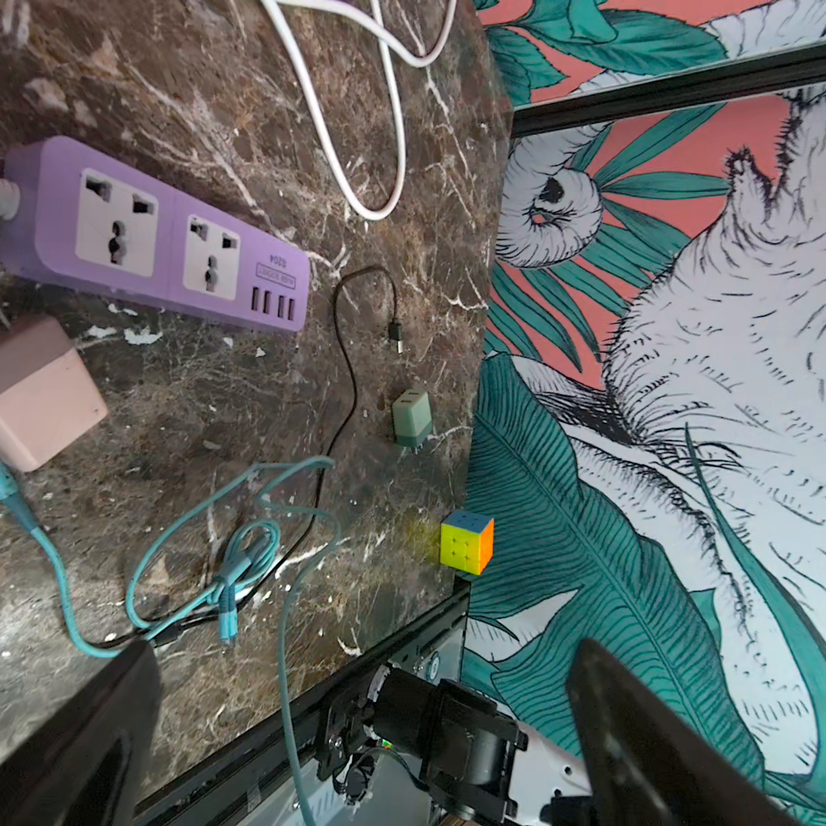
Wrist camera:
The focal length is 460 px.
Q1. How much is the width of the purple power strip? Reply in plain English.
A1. Approximately 5.1 cm.

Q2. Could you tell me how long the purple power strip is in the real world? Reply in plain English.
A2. 15.4 cm end to end.

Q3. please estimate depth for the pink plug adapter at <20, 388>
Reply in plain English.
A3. Roughly 17.4 cm.

